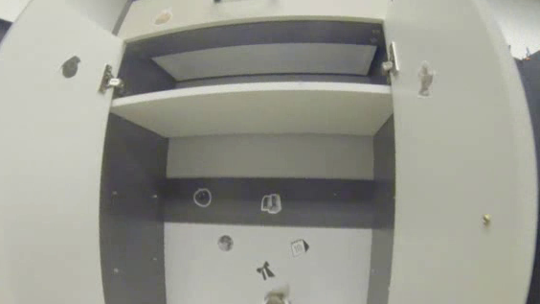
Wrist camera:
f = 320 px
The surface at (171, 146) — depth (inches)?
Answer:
29.3 in.
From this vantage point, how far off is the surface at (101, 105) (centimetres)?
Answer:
47.3 cm.
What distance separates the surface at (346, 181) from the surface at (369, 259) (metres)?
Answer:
0.203 m.
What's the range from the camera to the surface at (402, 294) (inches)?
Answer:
12.1 in.
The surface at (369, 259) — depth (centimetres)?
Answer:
60.9 cm.
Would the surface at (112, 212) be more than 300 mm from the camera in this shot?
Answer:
Yes.
